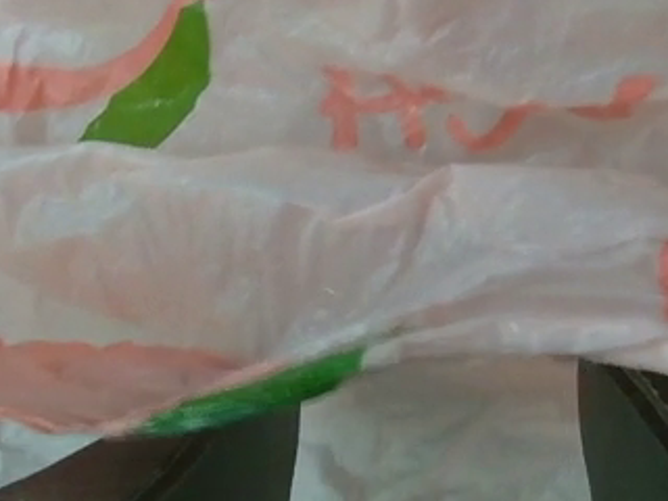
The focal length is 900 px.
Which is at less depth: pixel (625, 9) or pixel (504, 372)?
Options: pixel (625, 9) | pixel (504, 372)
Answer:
pixel (625, 9)
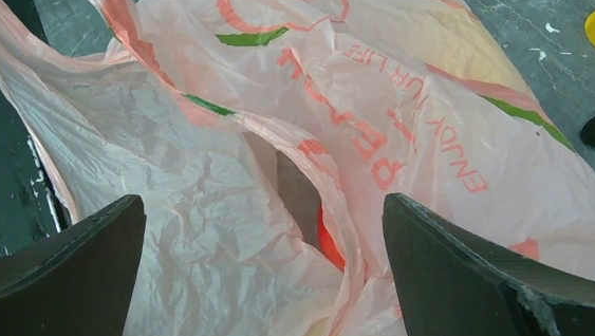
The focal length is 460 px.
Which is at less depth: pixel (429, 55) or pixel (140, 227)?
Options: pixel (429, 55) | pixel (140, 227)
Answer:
pixel (140, 227)
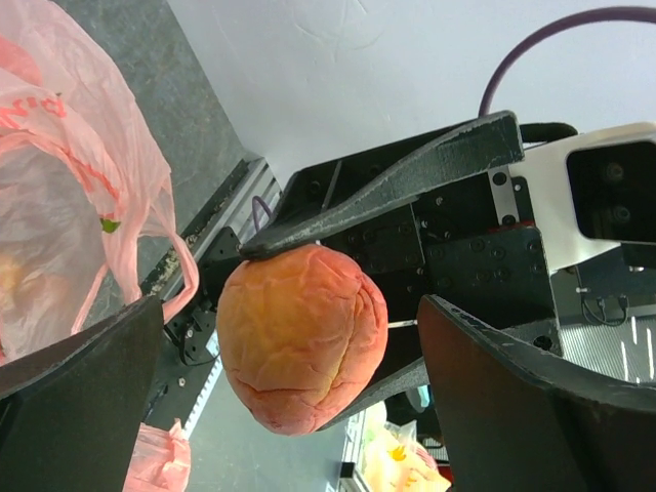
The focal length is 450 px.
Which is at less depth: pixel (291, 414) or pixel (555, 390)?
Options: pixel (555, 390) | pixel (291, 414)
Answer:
pixel (555, 390)
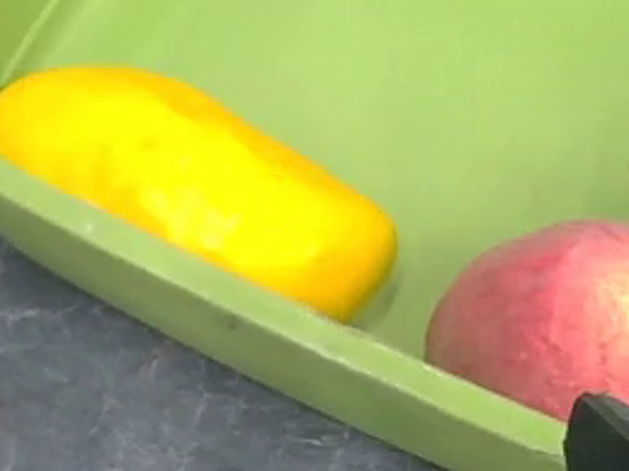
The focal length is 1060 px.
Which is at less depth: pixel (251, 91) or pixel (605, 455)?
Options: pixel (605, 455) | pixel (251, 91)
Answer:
pixel (605, 455)
